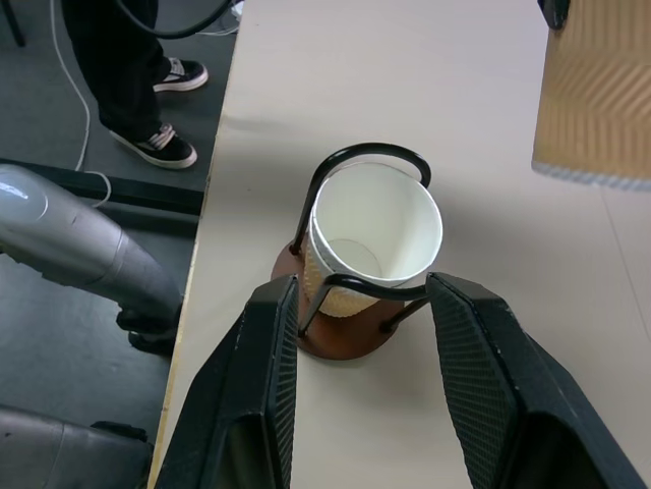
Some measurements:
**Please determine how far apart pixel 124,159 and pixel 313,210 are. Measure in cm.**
about 115.4 cm

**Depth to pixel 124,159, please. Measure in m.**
about 1.186 m

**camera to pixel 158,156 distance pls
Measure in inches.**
about 46.1 in

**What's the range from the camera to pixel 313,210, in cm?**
about 21.4 cm

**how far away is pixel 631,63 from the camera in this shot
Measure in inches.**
about 5.5 in

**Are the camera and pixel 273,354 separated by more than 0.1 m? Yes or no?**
no

